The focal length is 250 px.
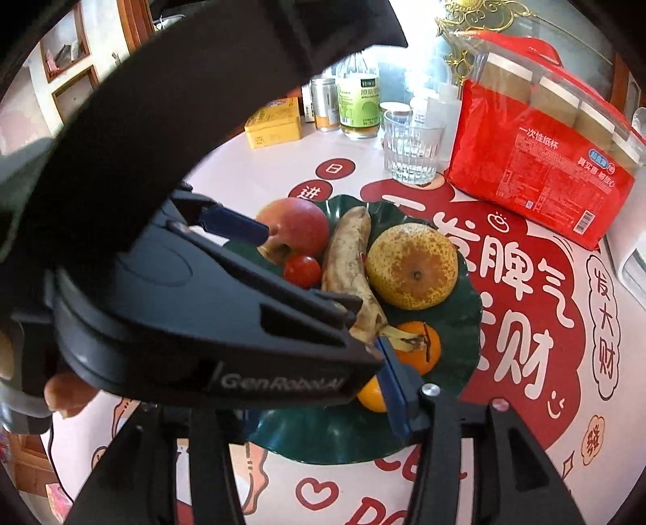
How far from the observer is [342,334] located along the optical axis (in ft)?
0.239

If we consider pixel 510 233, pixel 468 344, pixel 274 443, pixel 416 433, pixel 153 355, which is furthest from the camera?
pixel 510 233

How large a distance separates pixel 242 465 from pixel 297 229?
0.193 m

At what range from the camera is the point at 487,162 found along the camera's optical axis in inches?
8.81

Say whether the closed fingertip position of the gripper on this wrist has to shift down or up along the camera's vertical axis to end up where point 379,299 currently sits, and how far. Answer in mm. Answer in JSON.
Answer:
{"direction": "up", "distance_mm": 20}

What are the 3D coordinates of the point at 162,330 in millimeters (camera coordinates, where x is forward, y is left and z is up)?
(30, 24, -8)

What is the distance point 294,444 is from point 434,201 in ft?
0.970

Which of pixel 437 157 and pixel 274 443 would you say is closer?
pixel 274 443

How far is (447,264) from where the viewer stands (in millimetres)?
157

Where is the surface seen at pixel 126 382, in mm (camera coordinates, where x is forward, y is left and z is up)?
(28, 33, -17)

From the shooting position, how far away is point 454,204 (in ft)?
0.894

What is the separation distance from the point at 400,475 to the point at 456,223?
0.260 metres

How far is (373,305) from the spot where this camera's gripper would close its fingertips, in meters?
0.044

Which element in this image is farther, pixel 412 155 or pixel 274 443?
pixel 412 155

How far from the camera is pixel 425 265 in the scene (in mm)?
159

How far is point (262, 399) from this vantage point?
5.3 centimetres

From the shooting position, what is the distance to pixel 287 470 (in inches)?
5.48

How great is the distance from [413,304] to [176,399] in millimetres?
161

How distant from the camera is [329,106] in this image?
0.379 metres

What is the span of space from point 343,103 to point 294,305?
0.406 meters

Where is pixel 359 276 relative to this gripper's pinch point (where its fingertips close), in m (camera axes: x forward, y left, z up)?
(0.046, -0.024, 0.038)

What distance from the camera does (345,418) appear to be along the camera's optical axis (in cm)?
14.9

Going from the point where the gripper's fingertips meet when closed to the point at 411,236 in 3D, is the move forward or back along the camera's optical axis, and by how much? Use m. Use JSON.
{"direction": "forward", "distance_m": 0.033}

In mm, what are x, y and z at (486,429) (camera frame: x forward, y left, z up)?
(63, -59, -55)

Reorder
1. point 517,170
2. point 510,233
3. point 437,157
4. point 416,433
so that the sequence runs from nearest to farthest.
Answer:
point 416,433, point 517,170, point 510,233, point 437,157

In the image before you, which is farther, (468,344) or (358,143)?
(358,143)

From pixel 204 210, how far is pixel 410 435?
149mm
